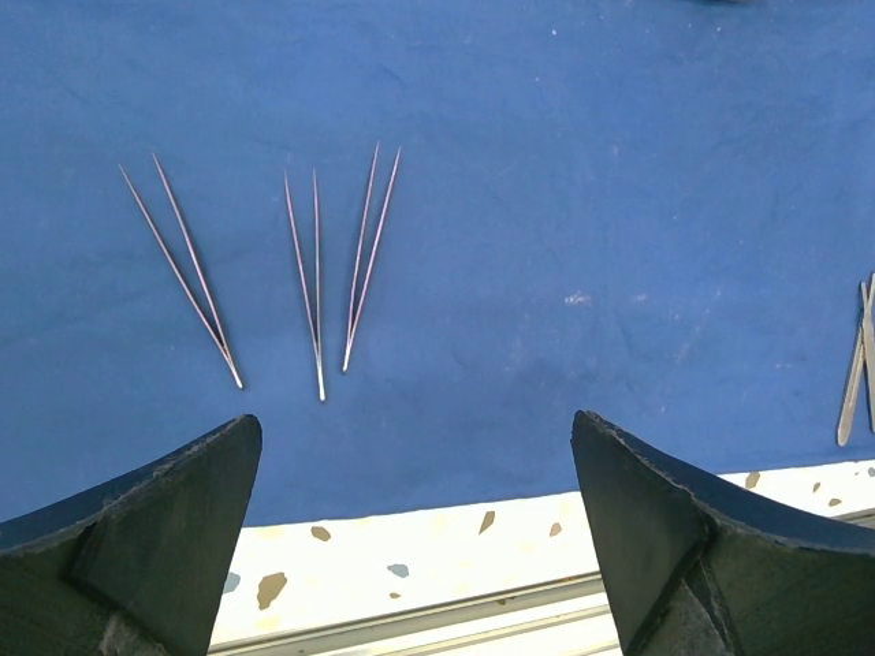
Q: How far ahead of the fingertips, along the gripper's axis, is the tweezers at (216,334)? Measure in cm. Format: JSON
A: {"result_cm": 12}
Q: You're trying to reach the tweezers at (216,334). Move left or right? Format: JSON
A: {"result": "left"}
